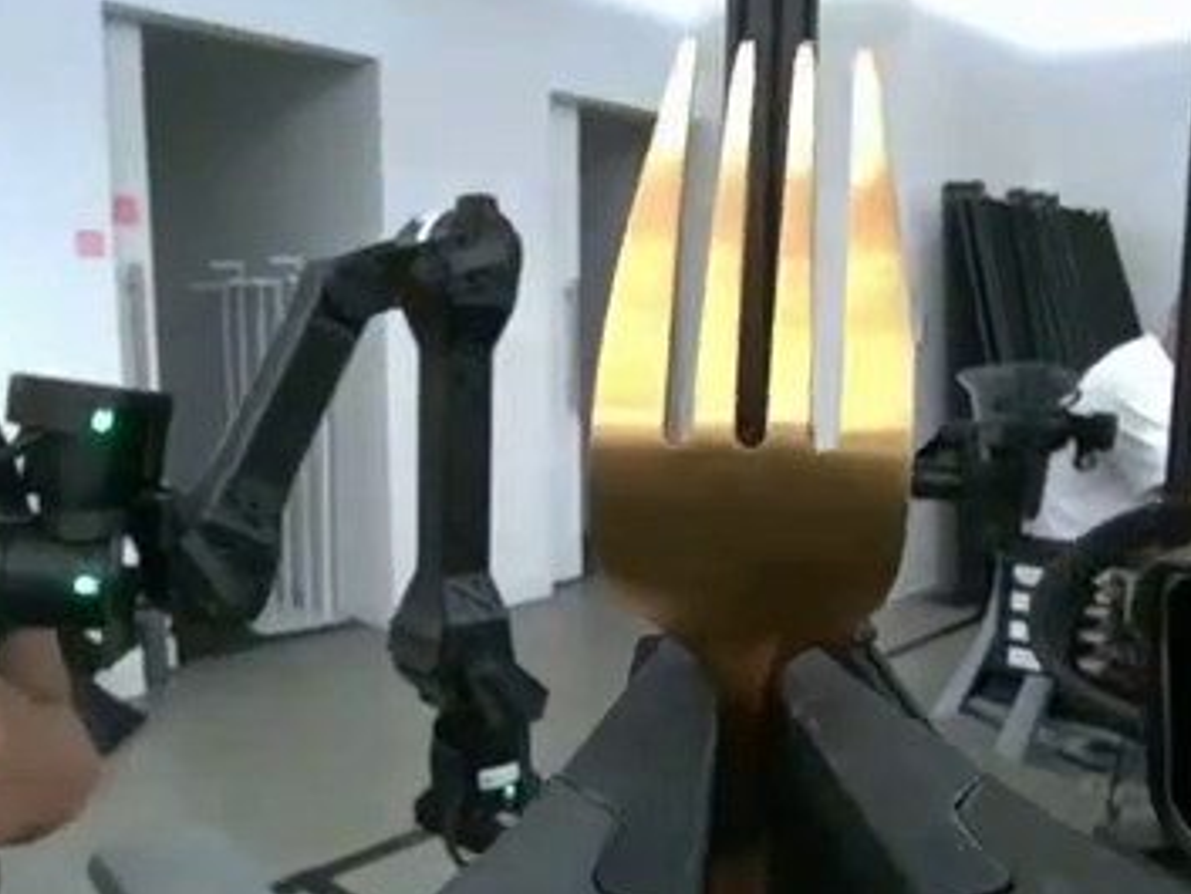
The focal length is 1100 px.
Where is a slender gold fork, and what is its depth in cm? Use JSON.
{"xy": [743, 531], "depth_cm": 9.2}
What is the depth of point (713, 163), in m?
0.10
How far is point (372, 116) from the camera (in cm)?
357.1
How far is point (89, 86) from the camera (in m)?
3.04
